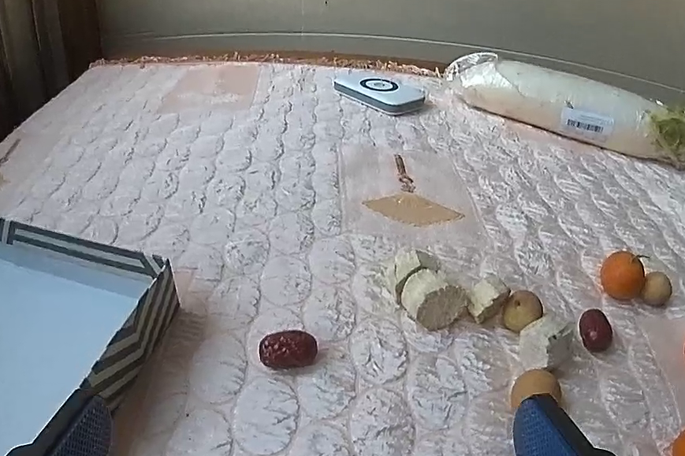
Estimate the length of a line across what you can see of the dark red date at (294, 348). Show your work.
True span ≈ 3.0 cm
Opposite edges: (257, 353), (318, 346)
Span in pixels = √((318 − 257)² + (353 − 346)²) = 61 px
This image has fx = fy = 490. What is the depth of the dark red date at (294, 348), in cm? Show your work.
Distance from the camera = focal length × true span ÷ span in pixels = 490 × 3.0 ÷ 61 = 24.1 cm
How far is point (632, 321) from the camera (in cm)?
27.1
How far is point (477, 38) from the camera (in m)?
0.75
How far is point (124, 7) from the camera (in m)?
0.74
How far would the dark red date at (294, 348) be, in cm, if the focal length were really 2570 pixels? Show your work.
Distance from the camera = focal length × true span ÷ span in pixels = 2570 × 3.0 ÷ 61 = 126.4 cm
